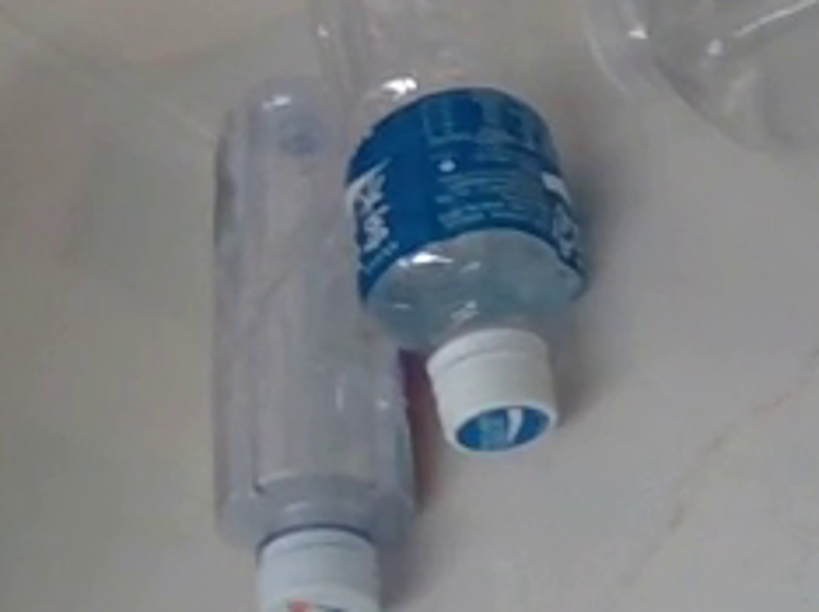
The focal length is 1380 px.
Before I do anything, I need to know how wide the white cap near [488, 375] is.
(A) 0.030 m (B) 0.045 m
(A) 0.030 m
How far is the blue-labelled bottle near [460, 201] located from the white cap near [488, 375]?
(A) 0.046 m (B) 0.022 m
(A) 0.046 m
